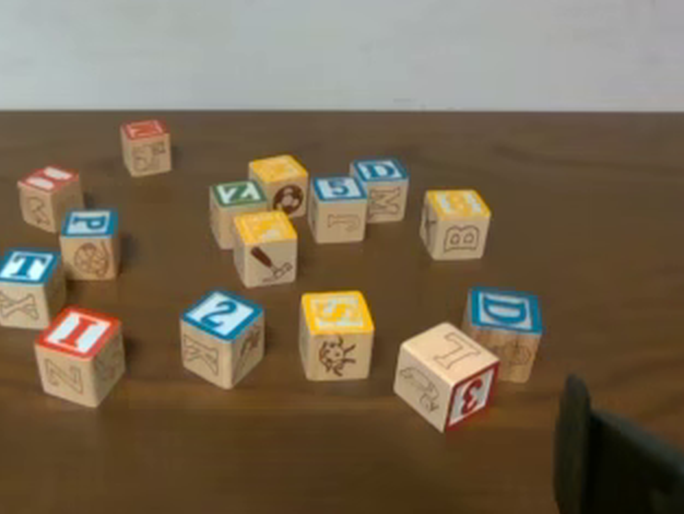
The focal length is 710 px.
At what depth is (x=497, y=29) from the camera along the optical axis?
0.591 metres

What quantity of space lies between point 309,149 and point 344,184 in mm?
119

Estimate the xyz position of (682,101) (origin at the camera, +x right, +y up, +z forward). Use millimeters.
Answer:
(273, 129, 643)

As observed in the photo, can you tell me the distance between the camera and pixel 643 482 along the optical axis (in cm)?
8.9

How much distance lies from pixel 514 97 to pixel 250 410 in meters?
0.409

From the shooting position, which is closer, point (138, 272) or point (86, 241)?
point (86, 241)

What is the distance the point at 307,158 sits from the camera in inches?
20.70

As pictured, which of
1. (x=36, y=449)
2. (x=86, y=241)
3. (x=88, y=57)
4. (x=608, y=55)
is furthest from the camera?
(x=608, y=55)

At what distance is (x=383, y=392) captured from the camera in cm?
33.3

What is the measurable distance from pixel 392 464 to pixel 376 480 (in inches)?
0.41

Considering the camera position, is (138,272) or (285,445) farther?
(138,272)

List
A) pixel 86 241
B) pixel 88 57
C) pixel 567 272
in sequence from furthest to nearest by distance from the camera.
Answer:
pixel 88 57 > pixel 567 272 > pixel 86 241

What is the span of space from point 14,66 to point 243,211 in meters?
0.301

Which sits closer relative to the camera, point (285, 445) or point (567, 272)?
point (285, 445)

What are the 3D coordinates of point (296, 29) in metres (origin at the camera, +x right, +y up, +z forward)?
(-0.038, 0.184, 0.571)

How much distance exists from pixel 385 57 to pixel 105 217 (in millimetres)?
302

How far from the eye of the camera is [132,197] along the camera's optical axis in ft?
1.525

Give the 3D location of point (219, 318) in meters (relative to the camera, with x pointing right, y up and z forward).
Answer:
(-0.056, -0.028, 0.321)

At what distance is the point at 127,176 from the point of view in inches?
19.21

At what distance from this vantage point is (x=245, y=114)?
23.08 inches

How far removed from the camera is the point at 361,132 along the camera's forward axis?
22.49 inches

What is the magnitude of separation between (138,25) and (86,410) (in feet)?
1.182

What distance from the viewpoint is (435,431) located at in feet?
1.038
